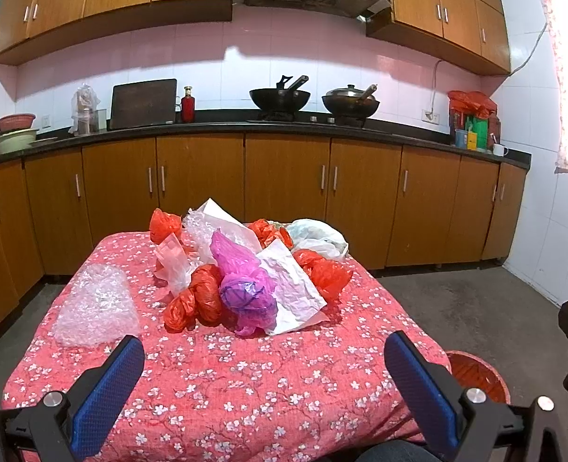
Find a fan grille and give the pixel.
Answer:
I don't see a fan grille.
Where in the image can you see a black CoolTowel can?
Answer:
No black CoolTowel can in view, so I can't say.
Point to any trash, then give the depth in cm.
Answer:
(242, 272), 36.4 centimeters
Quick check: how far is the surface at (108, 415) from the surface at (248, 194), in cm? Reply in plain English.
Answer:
Best guess: 122.6 centimeters.
